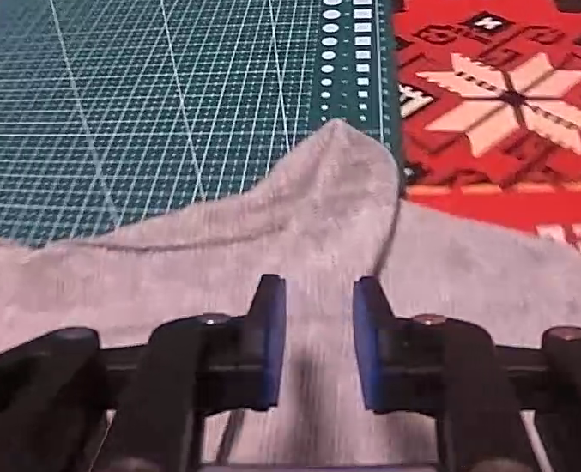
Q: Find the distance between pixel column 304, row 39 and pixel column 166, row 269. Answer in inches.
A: 7.1
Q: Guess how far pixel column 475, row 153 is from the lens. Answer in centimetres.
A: 28.0
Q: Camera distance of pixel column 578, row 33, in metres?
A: 0.337
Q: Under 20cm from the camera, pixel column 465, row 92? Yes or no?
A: No
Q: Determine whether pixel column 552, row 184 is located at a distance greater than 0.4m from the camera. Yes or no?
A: No
